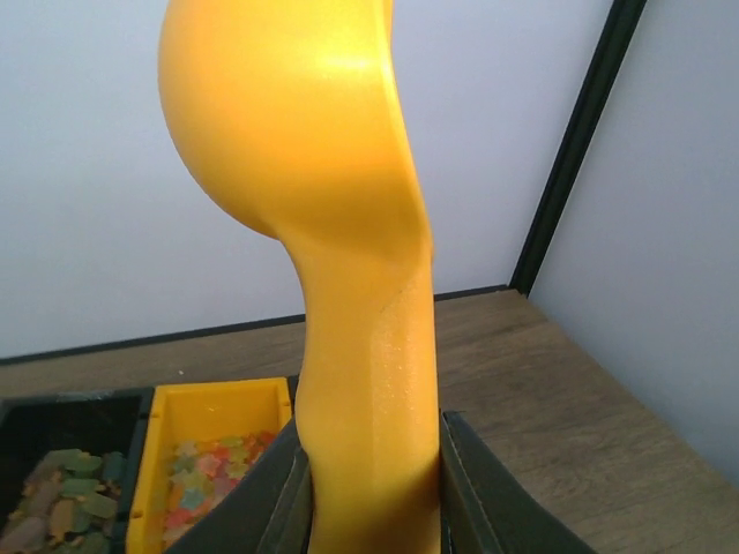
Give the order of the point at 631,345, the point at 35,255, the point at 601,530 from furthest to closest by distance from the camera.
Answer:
the point at 631,345 → the point at 35,255 → the point at 601,530

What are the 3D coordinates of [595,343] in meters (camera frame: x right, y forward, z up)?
(0.359, 0.706, -0.105)

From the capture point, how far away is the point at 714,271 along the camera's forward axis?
538mm

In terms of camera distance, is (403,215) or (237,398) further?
(237,398)

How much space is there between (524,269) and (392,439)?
2.588 ft

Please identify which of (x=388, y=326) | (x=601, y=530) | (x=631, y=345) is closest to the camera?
(x=388, y=326)

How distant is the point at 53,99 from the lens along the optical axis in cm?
42.4

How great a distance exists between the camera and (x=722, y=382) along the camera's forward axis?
53.9 cm

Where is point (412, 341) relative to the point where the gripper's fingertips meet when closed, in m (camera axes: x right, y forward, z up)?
(0.006, -0.017, 0.023)

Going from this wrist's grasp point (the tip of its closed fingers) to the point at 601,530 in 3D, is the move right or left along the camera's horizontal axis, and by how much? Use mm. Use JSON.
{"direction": "right", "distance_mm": 226}

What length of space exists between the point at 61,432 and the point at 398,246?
0.460m

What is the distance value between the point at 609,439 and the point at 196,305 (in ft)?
1.793

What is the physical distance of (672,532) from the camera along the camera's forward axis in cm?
44.1

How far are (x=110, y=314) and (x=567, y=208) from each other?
698mm

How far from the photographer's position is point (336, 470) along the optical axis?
69mm

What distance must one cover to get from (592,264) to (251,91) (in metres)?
0.732

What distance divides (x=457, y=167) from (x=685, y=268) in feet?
1.062

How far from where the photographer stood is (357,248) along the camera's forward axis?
0.259 ft

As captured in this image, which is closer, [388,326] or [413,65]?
[388,326]

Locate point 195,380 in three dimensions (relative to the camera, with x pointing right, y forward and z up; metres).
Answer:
(-0.203, 0.531, -0.122)

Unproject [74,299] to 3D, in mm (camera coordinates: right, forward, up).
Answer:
(-352, 537, -27)

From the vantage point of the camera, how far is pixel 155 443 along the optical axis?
1.199ft

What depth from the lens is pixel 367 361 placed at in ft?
0.248

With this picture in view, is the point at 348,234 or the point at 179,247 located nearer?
the point at 348,234

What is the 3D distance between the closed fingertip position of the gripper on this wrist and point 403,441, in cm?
2.2

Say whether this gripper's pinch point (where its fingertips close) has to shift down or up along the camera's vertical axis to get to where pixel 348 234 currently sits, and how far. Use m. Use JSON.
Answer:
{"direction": "up", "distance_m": 0.042}

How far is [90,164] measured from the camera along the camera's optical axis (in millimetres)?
466
